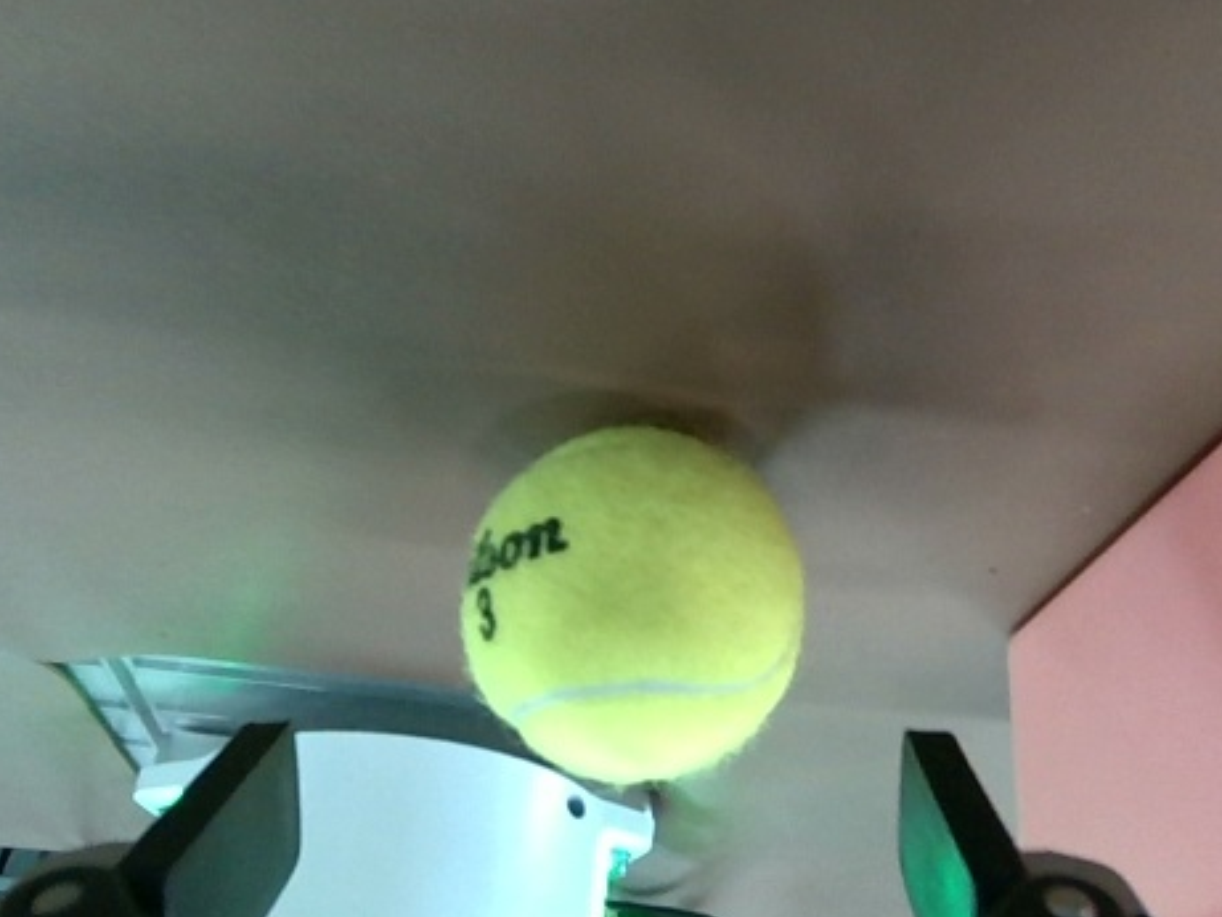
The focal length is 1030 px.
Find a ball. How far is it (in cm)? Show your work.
Position in the image: (632, 600)
Opposite edges: (512, 481), (759, 729)
Span in pixels = sqrt((759 - 512)^2 + (729 - 481)^2) = 350 px
True span ≈ 6.5 cm
Distance from the camera = focal length * true span / span in pixels = 1030 * 6.5 / 350 = 19.1 cm
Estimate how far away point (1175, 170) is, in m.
0.154
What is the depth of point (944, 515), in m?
0.232
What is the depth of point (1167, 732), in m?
0.200
